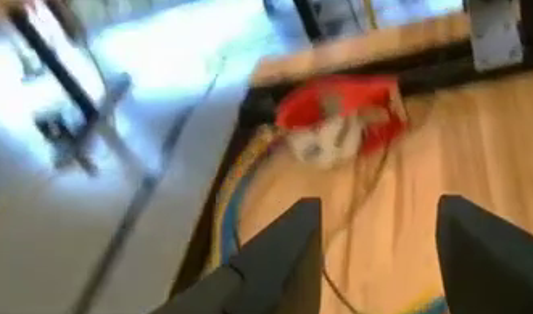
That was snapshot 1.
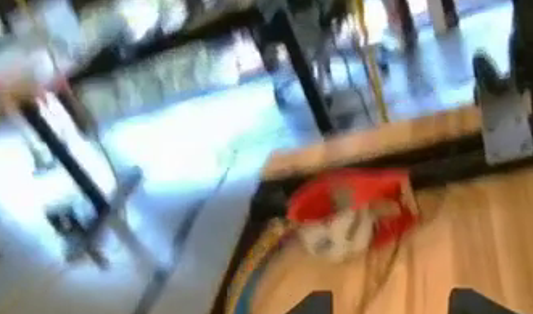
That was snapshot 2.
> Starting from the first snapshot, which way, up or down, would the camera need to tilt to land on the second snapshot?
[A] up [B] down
[A]
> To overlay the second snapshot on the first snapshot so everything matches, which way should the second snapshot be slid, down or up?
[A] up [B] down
[A]
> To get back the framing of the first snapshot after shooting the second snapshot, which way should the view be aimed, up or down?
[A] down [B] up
[A]
